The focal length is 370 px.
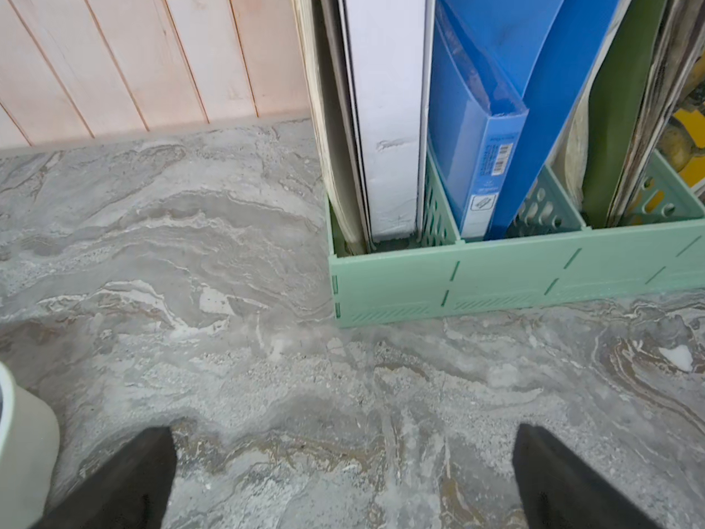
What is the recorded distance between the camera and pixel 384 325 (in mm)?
308

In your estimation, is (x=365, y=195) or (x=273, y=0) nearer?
(x=365, y=195)

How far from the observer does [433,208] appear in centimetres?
27.8

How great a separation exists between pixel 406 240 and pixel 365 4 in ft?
0.638

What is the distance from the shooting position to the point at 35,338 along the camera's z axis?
310mm

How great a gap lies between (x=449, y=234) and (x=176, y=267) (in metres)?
0.245

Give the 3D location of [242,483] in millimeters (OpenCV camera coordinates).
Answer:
(-73, 132, 256)

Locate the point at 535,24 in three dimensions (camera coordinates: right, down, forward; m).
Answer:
(0.084, -0.103, 0.166)

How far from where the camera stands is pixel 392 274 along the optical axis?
24.7cm

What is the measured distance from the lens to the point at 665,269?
0.283 meters

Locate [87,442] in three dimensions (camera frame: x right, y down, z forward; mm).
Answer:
(-187, 115, 270)

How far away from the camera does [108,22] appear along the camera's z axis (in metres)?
0.369

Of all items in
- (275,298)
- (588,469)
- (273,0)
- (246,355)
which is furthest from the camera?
(273,0)

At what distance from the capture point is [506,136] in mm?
186

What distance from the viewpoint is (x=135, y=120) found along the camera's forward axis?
0.457m

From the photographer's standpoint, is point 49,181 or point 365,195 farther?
point 49,181

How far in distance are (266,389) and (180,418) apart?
63 mm

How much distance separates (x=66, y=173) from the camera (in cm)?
40.8

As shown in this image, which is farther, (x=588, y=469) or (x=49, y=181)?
(x=49, y=181)

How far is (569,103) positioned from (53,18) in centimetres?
48.0

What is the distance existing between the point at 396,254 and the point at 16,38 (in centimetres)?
45.8

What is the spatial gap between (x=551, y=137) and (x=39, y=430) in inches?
14.16

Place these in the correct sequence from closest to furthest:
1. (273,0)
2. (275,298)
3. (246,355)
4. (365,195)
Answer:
(365,195), (246,355), (275,298), (273,0)
